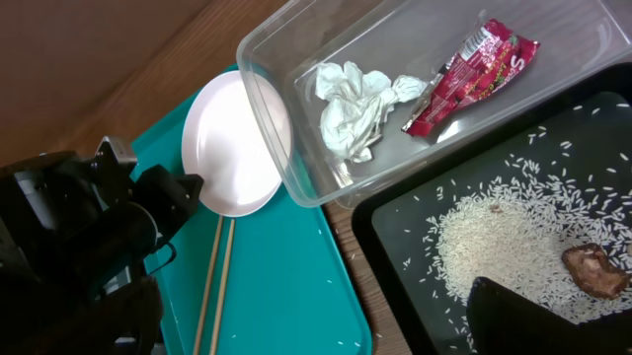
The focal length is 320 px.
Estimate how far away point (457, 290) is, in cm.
31.1
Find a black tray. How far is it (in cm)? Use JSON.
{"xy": [606, 88], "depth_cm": 27.1}
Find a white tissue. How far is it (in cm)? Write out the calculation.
Pixel: (360, 95)
Endpoints: (351, 161), (373, 71)
Size in the image = √((373 − 351)² + (161 − 71)²) = 93 px
True size ≈ 10.3 cm
Distance = focal length × true size ÷ size in the image = 320 × 10.3 ÷ 93 = 35.4 cm
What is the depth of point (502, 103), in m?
0.305
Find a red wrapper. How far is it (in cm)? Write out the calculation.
Pixel: (497, 52)
Endpoints: (404, 130), (516, 36)
Size in the image = √((516 − 404)² + (130 − 36)²) = 146 px
True size ≈ 13.0 cm
Distance = focal length × true size ÷ size in the image = 320 × 13.0 ÷ 146 = 28.5 cm
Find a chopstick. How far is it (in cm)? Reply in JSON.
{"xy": [220, 221], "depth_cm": 44.0}
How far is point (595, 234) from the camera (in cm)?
26.9
